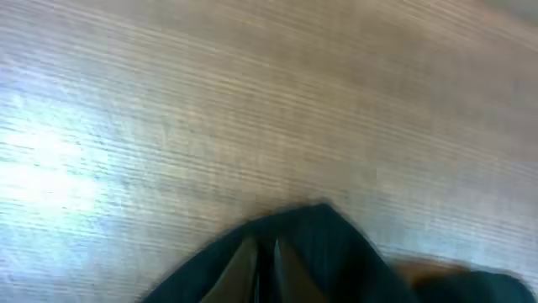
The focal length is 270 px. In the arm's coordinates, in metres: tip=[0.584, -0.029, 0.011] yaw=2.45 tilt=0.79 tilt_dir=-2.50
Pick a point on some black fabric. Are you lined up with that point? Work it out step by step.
Black fabric: pixel (354, 277)
Where the gripper would land if lowered straight down: (256, 247)
Gap right in the image ~ 0.044 m
Gap up in the image ~ -0.013 m
Image right, in the arm's axes = (cos(yaw), sin(yaw)) = (cos(2.45), sin(2.45)) = (-0.770, 0.638)
Image up, in the arm's axes = (-sin(yaw), cos(yaw)) = (-0.638, -0.770)
Move = gap right * image right + gap up * image up = 0.044 * (-0.770, 0.638) + (-0.013) * (-0.638, -0.770) = (-0.026, 0.038) m
Goal = tip + move = (0.584, -0.029) + (-0.026, 0.038) = (0.558, 0.009) m
Length of the move = sqrt((-0.026)**2 + 0.038**2) = 0.046 m
Lined up (within 0.02 m)? 0.046 >= 0.02, so no
